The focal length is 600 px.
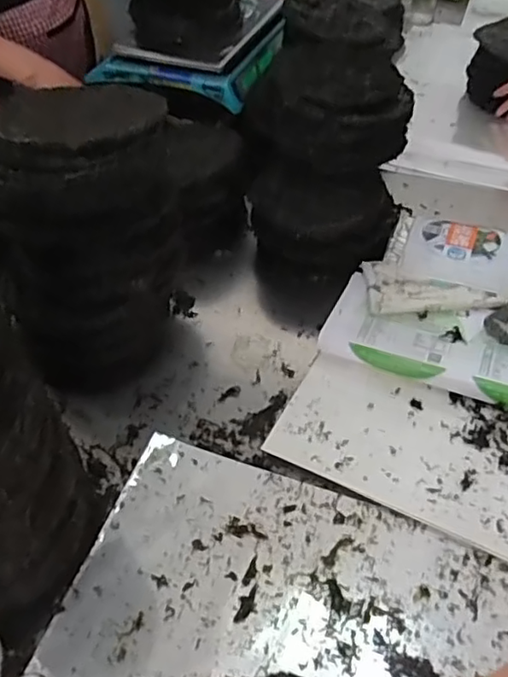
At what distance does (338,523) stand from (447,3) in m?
1.59

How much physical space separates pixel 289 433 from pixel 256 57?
842mm

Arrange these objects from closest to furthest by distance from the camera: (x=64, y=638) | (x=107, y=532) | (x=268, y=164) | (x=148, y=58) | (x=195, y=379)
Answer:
1. (x=64, y=638)
2. (x=107, y=532)
3. (x=195, y=379)
4. (x=268, y=164)
5. (x=148, y=58)

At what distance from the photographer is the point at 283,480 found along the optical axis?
27.62 inches

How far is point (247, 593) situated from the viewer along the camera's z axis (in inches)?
24.38

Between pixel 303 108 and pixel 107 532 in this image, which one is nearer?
pixel 107 532

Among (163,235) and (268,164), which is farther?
(268,164)

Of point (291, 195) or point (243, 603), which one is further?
point (291, 195)

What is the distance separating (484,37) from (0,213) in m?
1.01

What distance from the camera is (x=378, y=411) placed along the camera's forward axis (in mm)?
752

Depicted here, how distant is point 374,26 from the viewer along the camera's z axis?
1.10 meters

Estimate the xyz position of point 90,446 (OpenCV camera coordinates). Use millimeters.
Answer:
(-198, 130, 746)

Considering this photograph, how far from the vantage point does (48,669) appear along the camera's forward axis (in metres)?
0.59

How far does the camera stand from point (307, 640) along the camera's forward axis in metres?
0.59

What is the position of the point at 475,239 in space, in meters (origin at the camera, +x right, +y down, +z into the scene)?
(0.332, -0.148, 0.877)

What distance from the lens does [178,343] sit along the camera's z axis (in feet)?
2.81

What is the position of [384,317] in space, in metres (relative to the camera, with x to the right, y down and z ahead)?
(0.180, -0.030, 0.819)

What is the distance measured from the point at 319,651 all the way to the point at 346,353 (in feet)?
1.20

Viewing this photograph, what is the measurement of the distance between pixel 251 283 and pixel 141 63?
0.50m

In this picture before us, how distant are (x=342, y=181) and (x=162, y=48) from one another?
1.765ft

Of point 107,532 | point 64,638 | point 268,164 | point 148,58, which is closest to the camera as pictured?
point 64,638

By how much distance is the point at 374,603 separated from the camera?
1.995ft

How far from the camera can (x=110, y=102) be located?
74.7 centimetres
